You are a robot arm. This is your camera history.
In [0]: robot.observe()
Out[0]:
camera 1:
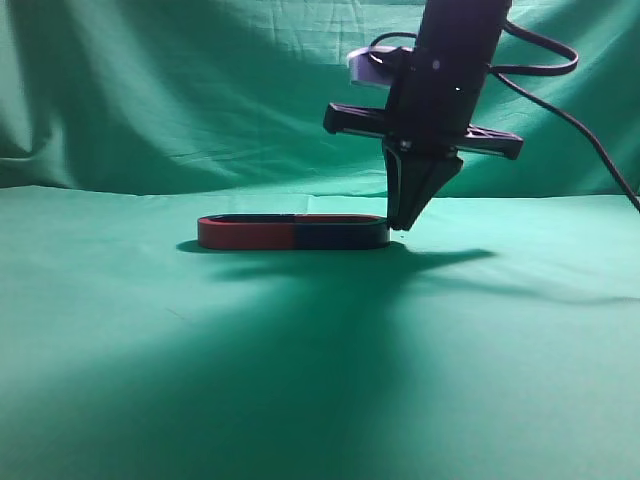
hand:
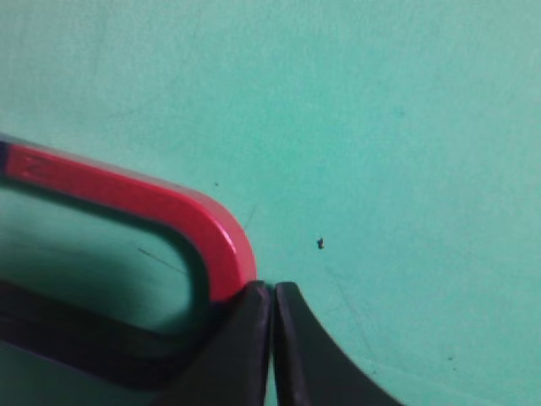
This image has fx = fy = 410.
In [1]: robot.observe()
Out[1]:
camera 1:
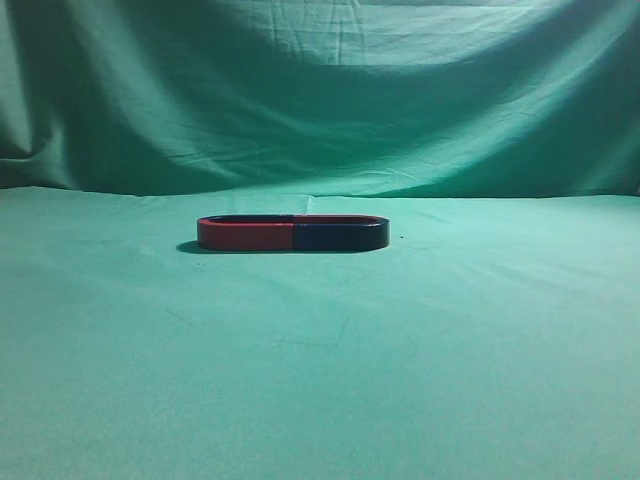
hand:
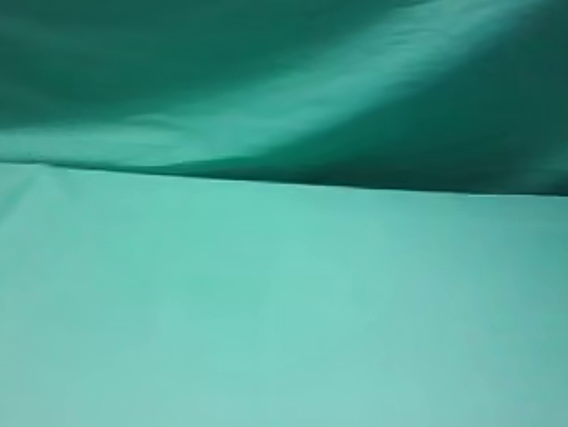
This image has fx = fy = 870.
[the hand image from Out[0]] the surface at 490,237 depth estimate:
4.3 in
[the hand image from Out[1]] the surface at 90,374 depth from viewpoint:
20.1 in
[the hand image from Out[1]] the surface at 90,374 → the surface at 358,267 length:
7.8 in
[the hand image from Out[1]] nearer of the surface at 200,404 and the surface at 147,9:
the surface at 200,404
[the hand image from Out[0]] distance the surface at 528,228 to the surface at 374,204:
1.6 in
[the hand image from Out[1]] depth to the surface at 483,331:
21.8 in
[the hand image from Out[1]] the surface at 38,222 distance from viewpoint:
25.2 in
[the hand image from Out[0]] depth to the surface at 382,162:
4.4 in
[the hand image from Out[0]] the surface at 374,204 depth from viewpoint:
4.4 in
